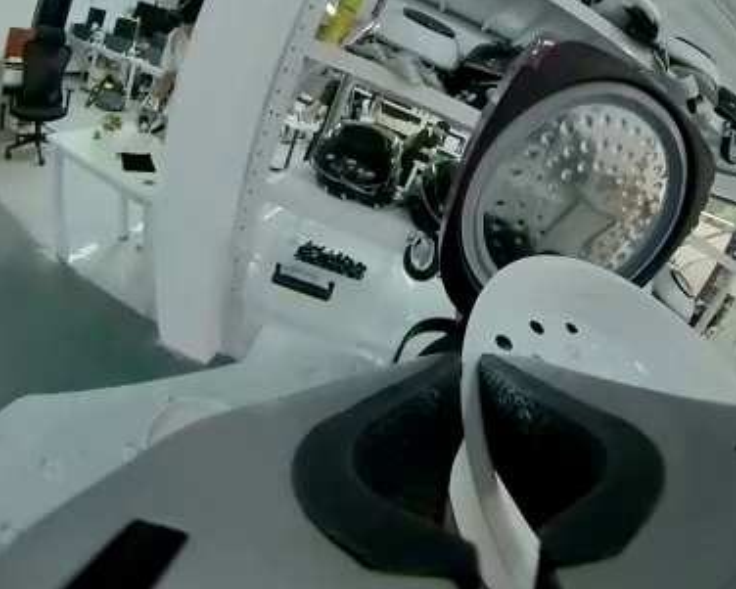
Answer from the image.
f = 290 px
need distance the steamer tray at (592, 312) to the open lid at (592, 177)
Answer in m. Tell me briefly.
Roughly 0.130m in a straight line.

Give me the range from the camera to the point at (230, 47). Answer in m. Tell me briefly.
0.586m.

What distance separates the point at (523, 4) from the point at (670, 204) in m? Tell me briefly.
Straight line: 0.859m.

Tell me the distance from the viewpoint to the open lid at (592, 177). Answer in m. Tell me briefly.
The camera is 0.187m from the open lid at (592, 177).

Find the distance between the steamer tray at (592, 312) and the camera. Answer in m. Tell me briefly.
Close to 0.149m.

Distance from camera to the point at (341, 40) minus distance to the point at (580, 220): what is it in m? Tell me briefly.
Something like 0.427m.

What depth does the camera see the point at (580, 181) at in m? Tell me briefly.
I'd say 0.191m.

